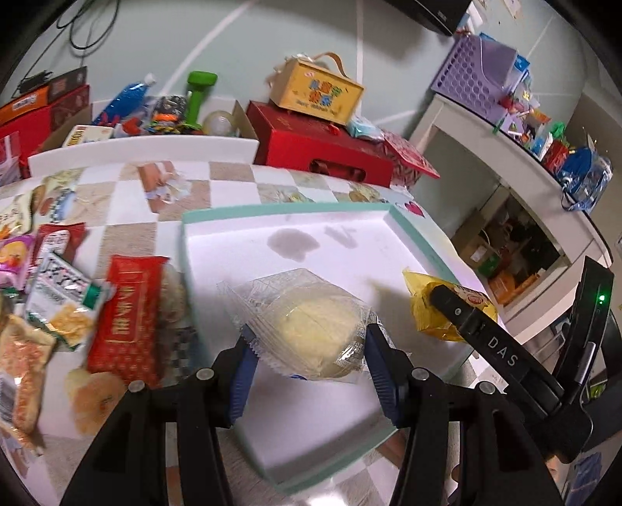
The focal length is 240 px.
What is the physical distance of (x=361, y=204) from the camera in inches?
12.30

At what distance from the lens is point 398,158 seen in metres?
0.538

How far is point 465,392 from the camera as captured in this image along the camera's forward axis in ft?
0.211

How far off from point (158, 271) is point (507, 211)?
2472 mm

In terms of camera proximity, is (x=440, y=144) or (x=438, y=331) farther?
(x=440, y=144)

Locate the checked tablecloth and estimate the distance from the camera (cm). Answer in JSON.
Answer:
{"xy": [128, 206], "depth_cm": 19.8}

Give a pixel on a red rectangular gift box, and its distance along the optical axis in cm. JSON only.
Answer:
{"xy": [319, 146], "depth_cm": 43.0}

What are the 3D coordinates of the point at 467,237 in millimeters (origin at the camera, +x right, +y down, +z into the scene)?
(1118, -214, 1428)

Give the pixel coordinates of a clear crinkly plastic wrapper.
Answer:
(311, 335)

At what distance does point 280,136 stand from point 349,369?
1.319 ft

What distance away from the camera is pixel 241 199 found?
0.890 ft

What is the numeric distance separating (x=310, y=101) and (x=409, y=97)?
1.361 ft

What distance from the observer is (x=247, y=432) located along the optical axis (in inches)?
4.97

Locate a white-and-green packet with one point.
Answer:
[64, 290]

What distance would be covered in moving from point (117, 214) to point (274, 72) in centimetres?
53.5

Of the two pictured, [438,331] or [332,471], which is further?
[438,331]

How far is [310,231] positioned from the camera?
0.910ft

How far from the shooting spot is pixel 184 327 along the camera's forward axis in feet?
0.523

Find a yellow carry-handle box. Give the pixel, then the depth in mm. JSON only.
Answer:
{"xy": [317, 93], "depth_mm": 468}

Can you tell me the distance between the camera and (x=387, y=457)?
0.140 metres

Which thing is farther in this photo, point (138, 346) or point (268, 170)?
point (268, 170)

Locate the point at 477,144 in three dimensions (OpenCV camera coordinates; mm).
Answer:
(485, -354, 496)
